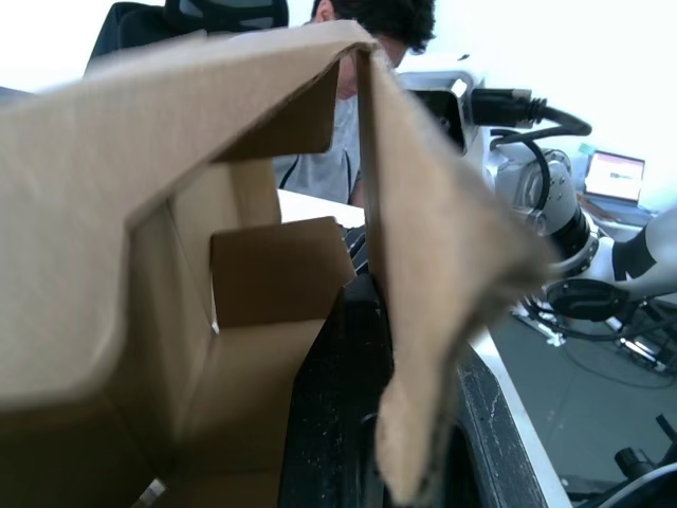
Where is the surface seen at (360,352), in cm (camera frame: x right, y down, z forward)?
(0.4, 1.6, 6.7)

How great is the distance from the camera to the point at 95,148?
0.196 feet

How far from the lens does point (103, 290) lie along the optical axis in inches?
2.59

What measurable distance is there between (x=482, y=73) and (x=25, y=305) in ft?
0.632

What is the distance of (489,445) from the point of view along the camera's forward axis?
0.191ft

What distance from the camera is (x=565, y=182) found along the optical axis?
0.988 ft

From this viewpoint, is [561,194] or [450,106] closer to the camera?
[450,106]

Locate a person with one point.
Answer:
(365,20)

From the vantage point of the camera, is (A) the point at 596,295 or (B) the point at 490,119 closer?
(B) the point at 490,119

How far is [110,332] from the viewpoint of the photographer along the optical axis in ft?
0.219

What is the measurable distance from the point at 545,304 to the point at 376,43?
1.292ft

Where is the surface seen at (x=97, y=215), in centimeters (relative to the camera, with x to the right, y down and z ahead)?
(-3.6, -0.6, 6.3)

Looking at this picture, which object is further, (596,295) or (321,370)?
(596,295)

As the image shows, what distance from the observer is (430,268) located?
0.198 ft

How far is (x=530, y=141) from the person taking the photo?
273 millimetres

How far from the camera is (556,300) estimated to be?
381mm

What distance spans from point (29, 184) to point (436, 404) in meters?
0.068
